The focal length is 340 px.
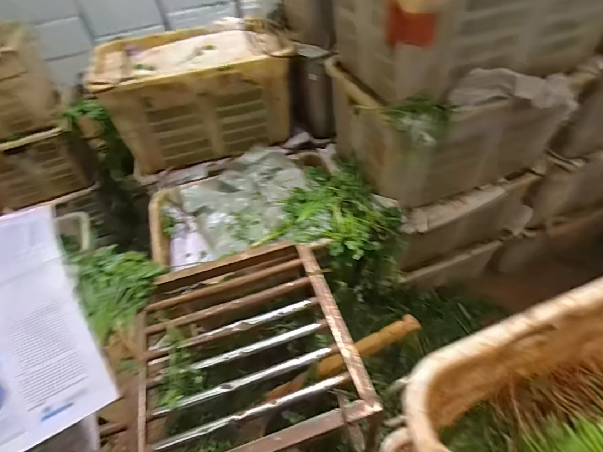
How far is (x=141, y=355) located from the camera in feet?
2.239

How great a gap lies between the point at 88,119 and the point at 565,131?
210.9cm

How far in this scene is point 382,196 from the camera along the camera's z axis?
3.460 feet

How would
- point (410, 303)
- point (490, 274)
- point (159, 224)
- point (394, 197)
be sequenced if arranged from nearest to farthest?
1. point (394, 197)
2. point (159, 224)
3. point (410, 303)
4. point (490, 274)

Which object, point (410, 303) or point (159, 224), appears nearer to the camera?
point (159, 224)

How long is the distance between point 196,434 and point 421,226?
2.664 feet

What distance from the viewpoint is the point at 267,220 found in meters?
1.201

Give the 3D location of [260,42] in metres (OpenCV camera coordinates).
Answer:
(-0.165, -0.736, 1.365)

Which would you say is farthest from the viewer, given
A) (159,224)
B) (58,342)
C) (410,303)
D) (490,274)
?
(490,274)

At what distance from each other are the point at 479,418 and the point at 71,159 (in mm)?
2232

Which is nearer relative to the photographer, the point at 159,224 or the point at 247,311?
the point at 247,311

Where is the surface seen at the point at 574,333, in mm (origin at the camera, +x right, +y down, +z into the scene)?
(422, 166, 525)

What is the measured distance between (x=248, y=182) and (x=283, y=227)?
29.3 centimetres

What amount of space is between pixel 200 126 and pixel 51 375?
3.321 ft

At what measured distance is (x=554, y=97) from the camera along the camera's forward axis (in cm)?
84.7

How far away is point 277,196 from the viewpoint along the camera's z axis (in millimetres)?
1259

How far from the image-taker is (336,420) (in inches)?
23.49

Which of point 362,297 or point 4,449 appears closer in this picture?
point 4,449

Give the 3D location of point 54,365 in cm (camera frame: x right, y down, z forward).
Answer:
(-34.0, 19.2, 46.8)

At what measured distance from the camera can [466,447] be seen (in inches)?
21.98

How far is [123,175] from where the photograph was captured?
1989 mm

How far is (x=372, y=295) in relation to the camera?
1.278m

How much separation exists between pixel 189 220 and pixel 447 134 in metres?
0.864
